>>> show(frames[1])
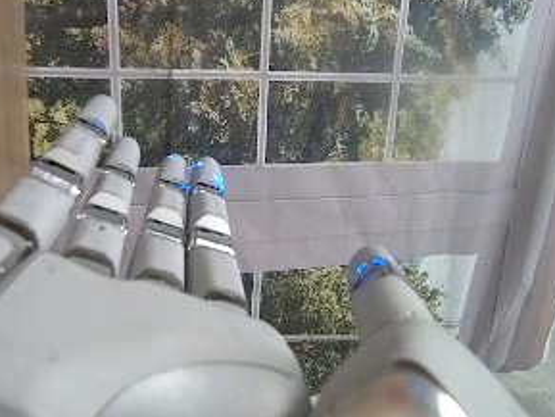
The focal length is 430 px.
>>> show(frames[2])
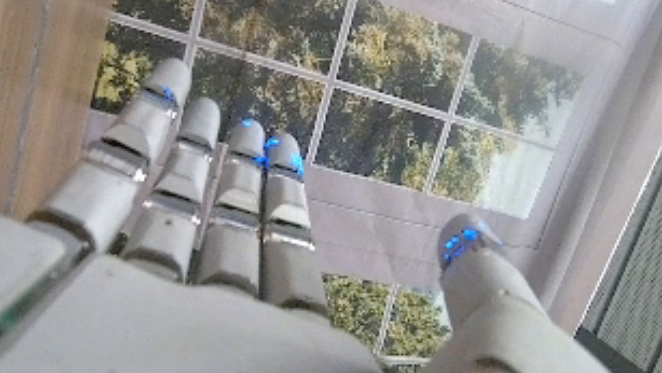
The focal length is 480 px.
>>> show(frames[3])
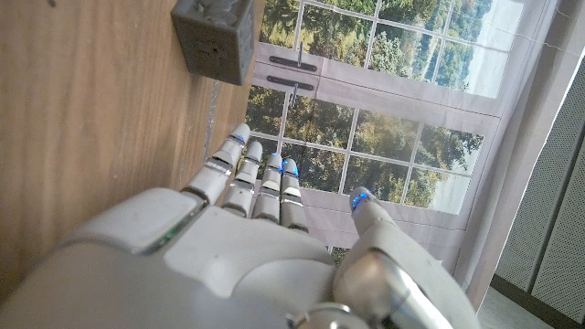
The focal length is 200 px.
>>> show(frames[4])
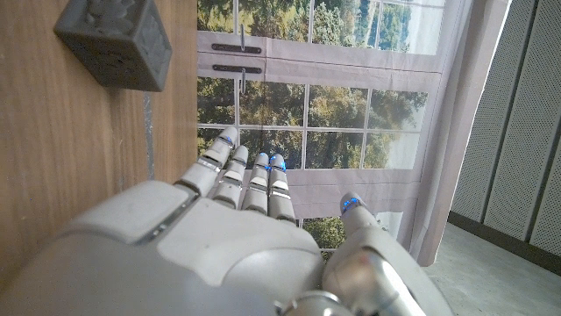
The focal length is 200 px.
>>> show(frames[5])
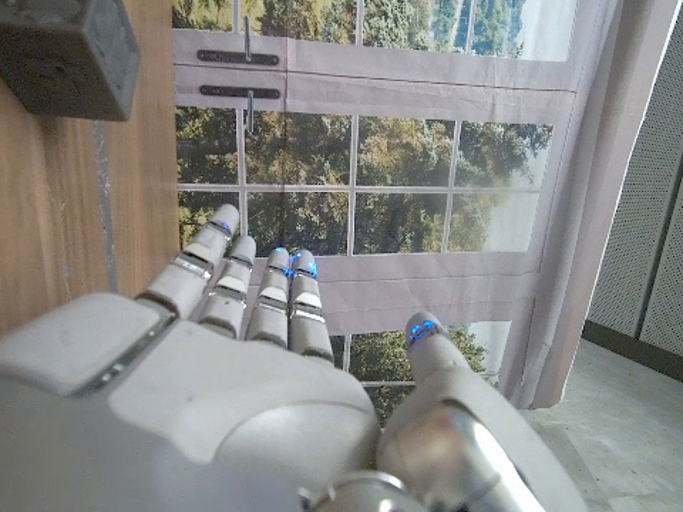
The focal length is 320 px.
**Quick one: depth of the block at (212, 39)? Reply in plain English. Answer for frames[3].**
The distance between the lens and the block at (212, 39) is 174 millimetres.

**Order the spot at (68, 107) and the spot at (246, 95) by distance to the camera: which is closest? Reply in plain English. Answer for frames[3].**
When the spot at (68, 107) and the spot at (246, 95) are compared by distance to the camera, the closer is the spot at (68, 107).

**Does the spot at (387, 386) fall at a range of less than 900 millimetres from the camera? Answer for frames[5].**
Yes.

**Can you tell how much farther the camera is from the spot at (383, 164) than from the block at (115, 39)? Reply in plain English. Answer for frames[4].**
Measured from the camera, the spot at (383, 164) sits behind the block at (115, 39) by 509 millimetres.

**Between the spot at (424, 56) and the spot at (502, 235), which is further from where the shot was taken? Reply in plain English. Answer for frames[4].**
Out of the spot at (502, 235) and the spot at (424, 56), the one further from the camera is the spot at (502, 235).

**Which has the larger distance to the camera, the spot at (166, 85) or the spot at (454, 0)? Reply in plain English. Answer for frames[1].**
Given the spot at (166, 85) and the spot at (454, 0), the farther one from the lens is the spot at (454, 0).

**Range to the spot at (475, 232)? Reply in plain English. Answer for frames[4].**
The z-distance from the camera to the spot at (475, 232) is 1196 millimetres.

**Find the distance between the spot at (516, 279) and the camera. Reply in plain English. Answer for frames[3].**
The photo places the spot at (516, 279) at a depth of 1126 millimetres.

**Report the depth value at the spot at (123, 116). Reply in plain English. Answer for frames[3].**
The spot at (123, 116) sits 133 millimetres from the camera.

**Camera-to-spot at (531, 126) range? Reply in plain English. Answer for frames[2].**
The spot at (531, 126) has a depth from the camera of 791 millimetres.

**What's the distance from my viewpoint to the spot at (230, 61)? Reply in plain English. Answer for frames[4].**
The estimated depth of the spot at (230, 61) from the camera is 516 millimetres.

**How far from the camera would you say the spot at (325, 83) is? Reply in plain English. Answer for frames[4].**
The camera sees the spot at (325, 83) at a depth of 571 millimetres.

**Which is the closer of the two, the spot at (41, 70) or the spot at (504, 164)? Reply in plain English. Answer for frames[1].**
Depth-wise, of the spot at (41, 70) and the spot at (504, 164), the nearer is the spot at (41, 70).

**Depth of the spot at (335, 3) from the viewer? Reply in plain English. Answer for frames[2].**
The photo places the spot at (335, 3) at a depth of 660 millimetres.

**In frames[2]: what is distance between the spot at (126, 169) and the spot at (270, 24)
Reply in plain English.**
Taking depth into account, the spot at (126, 169) and the spot at (270, 24) are 575 millimetres apart.

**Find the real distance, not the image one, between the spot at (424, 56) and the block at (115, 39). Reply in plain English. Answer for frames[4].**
The straight-line distance between the spot at (424, 56) and the block at (115, 39) is 745 millimetres.

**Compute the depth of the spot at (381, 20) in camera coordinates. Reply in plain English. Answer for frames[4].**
The distance from the camera to the spot at (381, 20) is 557 millimetres.

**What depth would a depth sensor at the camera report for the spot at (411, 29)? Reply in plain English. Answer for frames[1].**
Measured from the camera, the spot at (411, 29) is 625 millimetres away.

